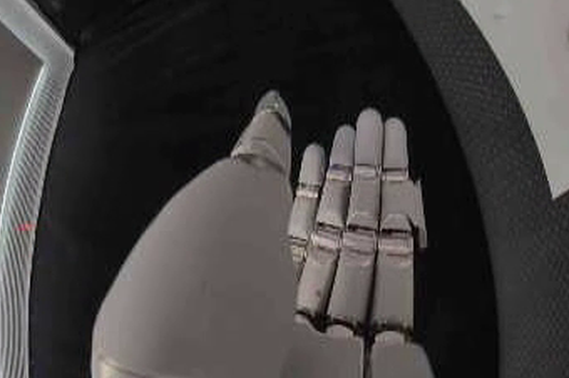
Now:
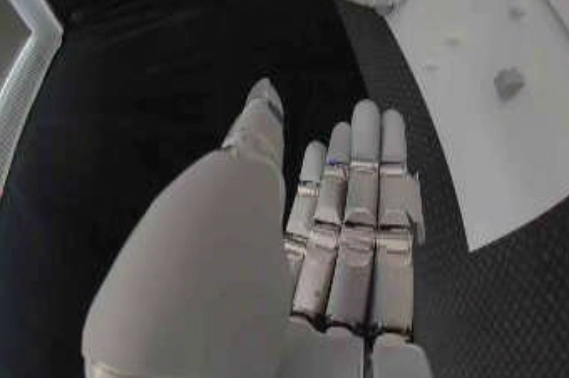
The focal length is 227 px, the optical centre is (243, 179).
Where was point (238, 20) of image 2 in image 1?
[249, 5]
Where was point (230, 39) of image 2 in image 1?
[244, 25]
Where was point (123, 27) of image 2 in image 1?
[133, 36]
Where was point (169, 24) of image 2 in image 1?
[180, 23]
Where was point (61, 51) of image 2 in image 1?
[75, 73]
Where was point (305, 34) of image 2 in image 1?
[320, 5]
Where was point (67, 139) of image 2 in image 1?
[94, 158]
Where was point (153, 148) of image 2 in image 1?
[182, 149]
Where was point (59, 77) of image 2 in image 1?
[76, 100]
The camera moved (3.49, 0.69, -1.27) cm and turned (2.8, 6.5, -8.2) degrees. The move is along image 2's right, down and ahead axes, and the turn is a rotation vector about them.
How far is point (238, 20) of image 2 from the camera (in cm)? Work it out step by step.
In image 1: (249, 5)
Lens distortion: too large to triangulate
Estimated depth: about 100.3 cm
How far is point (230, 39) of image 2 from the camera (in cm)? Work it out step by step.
In image 1: (244, 25)
Lens distortion: too large to triangulate
Estimated depth: about 95.6 cm
